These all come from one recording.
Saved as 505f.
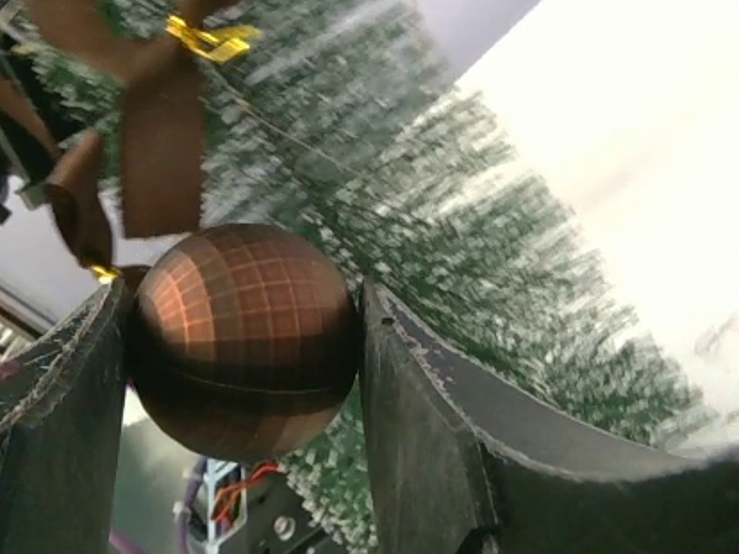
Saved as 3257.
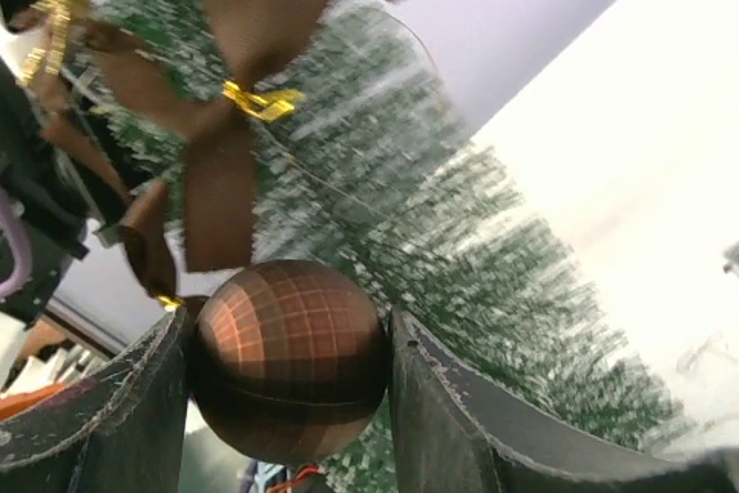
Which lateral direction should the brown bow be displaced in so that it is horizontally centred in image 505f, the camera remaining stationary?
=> right
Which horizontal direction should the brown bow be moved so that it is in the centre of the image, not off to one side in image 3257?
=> right
